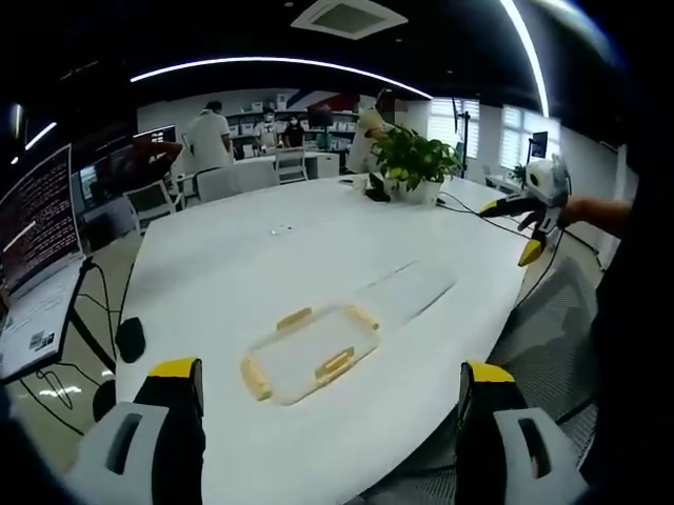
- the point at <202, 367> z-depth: 25.1 centimetres
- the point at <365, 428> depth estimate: 19.5 centimetres
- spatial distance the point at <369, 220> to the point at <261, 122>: 497.7 centimetres
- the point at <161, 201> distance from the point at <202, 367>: 208.2 centimetres
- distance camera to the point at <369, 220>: 70.9 centimetres
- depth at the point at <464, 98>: 386.1 centimetres
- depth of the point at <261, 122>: 423.0 centimetres
